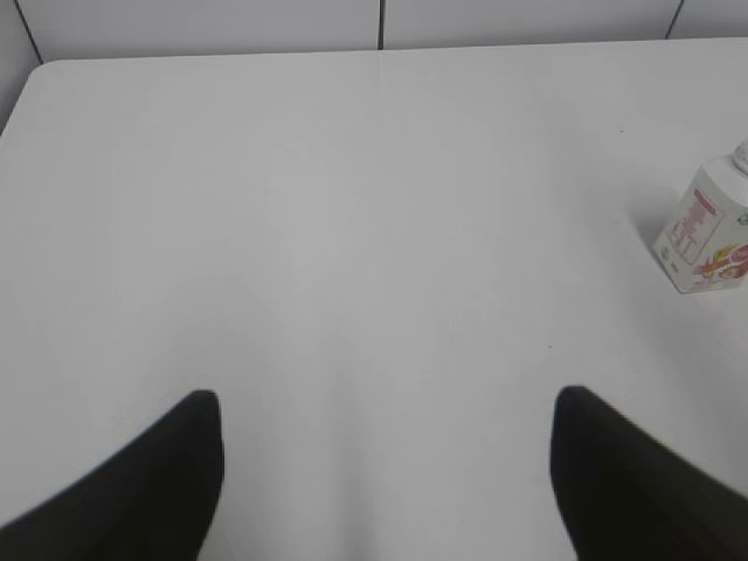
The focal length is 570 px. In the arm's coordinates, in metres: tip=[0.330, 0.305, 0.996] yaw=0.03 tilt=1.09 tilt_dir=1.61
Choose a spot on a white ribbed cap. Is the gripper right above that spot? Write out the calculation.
White ribbed cap: pixel (741, 152)
Spot straight below the gripper: below the picture
Error right in the picture ≈ 0.249 m
Error up in the picture ≈ 0.275 m
Picture right, in the arm's axes = (cos(yaw), sin(yaw)) = (cos(0.03), sin(0.03)) = (1.000, 0.030)
Picture up, in the arm's axes = (-sin(yaw), cos(yaw)) = (-0.030, 1.000)
Move = error right × picture right + error up × picture up = 0.249 × (1.000, 0.030) + 0.275 × (-0.030, 1.000) = (0.241, 0.282) m
Goal = tip + move = (0.330, 0.305) + (0.241, 0.282) = (0.571, 0.587) m
Distance to move = √(0.241² + 0.282²) = 0.371 m
Lined up (within 0.02 m)? 0.371 ≥ 0.02, so no
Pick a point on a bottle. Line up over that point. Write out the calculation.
Bottle: pixel (703, 244)
Spot straight below the gripper: below the picture
Error right in the picture ≈ 0.234 m
Error up in the picture ≈ 0.240 m
Picture right, in the arm's axes = (cos(yaw), sin(yaw)) = (cos(0.03), sin(0.03)) = (1.000, 0.030)
Picture up, in the arm's axes = (-sin(yaw), cos(yaw)) = (-0.030, 1.000)
Move = error right × picture right + error up × picture up = 0.234 × (1.000, 0.030) + 0.240 × (-0.030, 1.000) = (0.227, 0.247) m
Goal = tip + move = (0.330, 0.305) + (0.227, 0.247) = (0.557, 0.552) m
Distance to move = √(0.227² + 0.247²) = 0.335 m
Lined up before the move (within 0.02 m)? 0.335 ≥ 0.02, so no
